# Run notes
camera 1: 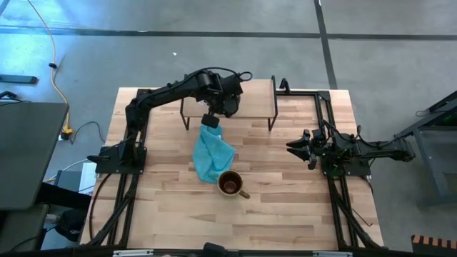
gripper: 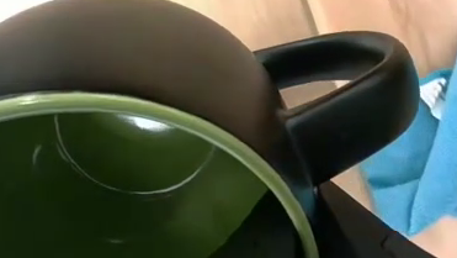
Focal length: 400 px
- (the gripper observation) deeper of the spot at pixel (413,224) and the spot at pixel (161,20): The spot at pixel (413,224)
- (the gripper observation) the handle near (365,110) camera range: 3.5 in
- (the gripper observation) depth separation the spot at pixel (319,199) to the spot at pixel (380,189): 8.3 in
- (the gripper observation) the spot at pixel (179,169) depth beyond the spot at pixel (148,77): 2.6 in
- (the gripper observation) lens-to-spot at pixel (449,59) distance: 10.7 in
